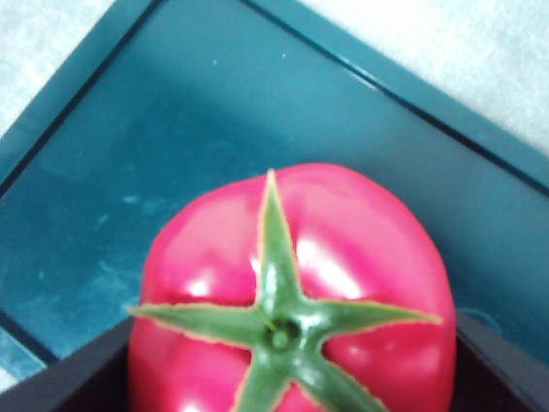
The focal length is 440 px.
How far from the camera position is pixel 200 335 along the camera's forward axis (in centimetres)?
7.3

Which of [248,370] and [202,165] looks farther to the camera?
[202,165]

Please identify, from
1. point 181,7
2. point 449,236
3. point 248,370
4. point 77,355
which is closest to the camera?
point 248,370

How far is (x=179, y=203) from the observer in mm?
151

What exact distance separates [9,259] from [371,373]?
0.436 feet

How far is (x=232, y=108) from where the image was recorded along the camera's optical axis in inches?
6.11

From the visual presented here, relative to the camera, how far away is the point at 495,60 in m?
0.151

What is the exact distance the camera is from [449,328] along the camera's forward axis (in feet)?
0.262

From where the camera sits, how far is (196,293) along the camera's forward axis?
0.258 ft

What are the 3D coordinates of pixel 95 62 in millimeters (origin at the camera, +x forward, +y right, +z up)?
(161, -64, 52)

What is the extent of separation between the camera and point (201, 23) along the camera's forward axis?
6.35 inches

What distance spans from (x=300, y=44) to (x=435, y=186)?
0.227 ft

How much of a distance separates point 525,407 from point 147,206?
0.399 ft

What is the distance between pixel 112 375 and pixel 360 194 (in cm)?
6.2

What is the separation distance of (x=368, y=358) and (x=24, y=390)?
0.197ft

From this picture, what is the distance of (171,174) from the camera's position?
0.503ft

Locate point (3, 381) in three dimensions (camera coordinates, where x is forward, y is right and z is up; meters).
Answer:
(0.149, -0.090, -0.058)

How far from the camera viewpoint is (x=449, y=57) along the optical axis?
0.499 ft

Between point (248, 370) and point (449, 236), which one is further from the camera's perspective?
point (449, 236)

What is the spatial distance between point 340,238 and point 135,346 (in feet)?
0.146

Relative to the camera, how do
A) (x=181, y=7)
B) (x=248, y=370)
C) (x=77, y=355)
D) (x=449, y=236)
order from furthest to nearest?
(x=181, y=7), (x=449, y=236), (x=77, y=355), (x=248, y=370)

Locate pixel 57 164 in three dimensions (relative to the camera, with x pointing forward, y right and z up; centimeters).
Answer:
(15.7, -7.5, 1.5)

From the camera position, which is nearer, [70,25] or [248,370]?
[248,370]
